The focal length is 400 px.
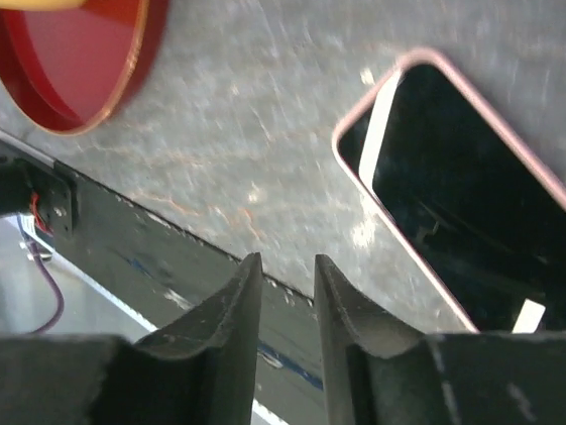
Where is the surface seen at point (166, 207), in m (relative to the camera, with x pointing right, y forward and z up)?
(-0.101, 0.347, 0.005)

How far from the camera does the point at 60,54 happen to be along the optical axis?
38.9cm

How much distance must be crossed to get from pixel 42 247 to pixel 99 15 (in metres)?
0.32

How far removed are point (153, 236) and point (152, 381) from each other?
34.0 cm

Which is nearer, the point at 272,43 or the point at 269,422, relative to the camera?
the point at 272,43

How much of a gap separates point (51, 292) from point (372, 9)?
20.86 inches

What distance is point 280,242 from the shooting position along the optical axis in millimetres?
280

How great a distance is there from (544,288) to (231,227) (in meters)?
0.21

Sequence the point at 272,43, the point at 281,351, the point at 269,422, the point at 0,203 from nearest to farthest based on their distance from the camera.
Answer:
the point at 272,43 → the point at 281,351 → the point at 269,422 → the point at 0,203

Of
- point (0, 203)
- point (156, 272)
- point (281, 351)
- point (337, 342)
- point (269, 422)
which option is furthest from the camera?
point (0, 203)

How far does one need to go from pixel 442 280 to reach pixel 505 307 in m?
0.03

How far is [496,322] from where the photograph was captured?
195 millimetres

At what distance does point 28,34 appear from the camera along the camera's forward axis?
415 millimetres

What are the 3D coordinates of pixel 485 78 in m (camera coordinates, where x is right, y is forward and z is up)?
(0.096, 0.182, 0.064)

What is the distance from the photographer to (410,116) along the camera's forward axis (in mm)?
198

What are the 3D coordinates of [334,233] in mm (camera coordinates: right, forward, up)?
(33, 253, -13)

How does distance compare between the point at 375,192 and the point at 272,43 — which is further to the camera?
the point at 272,43

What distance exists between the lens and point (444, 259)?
0.669ft

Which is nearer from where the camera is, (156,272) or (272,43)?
(272,43)

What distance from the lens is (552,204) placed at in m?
0.17

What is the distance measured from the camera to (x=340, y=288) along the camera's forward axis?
10.5 cm

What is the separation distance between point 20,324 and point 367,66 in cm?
67.1

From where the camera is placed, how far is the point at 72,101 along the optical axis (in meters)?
0.39
